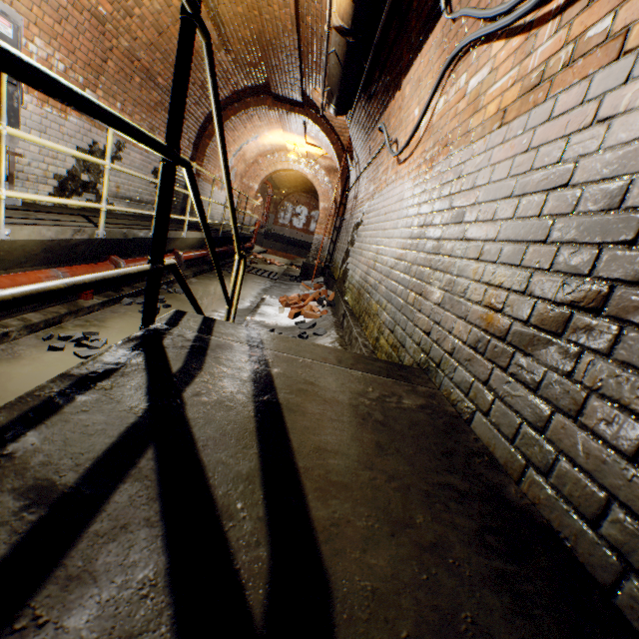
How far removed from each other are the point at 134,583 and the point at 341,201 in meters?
9.89

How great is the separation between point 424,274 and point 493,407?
1.15 metres

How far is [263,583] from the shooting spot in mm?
526

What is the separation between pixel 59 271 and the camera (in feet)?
11.0

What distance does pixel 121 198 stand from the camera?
626 cm

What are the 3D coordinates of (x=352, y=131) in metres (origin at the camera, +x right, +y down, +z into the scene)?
(0.75, -4.20, 7.13)

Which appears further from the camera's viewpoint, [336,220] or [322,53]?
[336,220]

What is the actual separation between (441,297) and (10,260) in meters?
3.63

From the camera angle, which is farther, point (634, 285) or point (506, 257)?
point (506, 257)

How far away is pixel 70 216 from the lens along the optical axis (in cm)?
410

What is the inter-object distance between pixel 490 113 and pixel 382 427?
1.73 m

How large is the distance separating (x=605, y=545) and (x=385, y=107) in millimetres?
5187

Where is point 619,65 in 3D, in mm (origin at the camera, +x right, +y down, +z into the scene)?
(900, -762, 958)

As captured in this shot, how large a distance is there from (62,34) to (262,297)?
476 centimetres

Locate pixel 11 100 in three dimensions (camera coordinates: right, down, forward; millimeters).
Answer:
(-3305, -2351, 3428)

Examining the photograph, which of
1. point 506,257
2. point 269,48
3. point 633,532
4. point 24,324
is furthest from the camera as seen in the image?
point 269,48

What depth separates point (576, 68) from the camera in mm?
1134

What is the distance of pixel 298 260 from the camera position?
17.0 metres

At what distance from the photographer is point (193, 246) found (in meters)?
7.29

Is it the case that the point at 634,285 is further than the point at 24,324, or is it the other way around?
the point at 24,324

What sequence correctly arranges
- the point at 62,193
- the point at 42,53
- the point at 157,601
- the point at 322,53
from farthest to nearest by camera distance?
the point at 322,53
the point at 62,193
the point at 42,53
the point at 157,601

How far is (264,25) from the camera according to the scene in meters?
5.52

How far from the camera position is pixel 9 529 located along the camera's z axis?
1.65 ft
